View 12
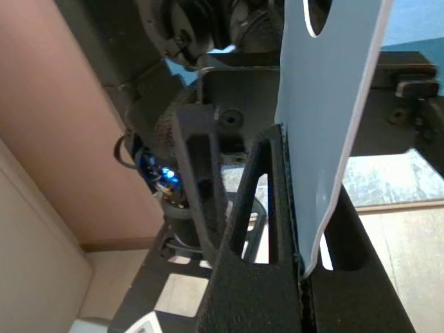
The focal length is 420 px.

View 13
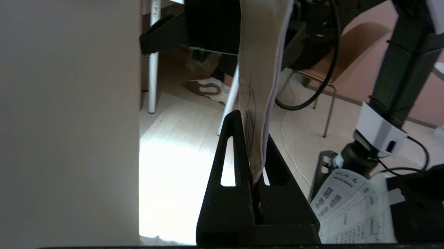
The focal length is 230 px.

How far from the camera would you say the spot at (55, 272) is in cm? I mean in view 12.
118.9

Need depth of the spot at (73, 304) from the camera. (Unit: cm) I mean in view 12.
123.4

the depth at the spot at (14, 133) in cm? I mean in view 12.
105.6

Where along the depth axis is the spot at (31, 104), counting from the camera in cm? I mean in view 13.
25.5

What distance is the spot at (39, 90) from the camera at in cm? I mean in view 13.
25.7

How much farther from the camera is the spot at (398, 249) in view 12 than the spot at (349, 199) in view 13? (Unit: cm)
73.5

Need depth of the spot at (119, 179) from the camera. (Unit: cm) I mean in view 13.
49.7

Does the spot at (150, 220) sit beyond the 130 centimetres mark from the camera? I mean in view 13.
No

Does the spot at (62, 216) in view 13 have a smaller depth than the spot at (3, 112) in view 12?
Yes

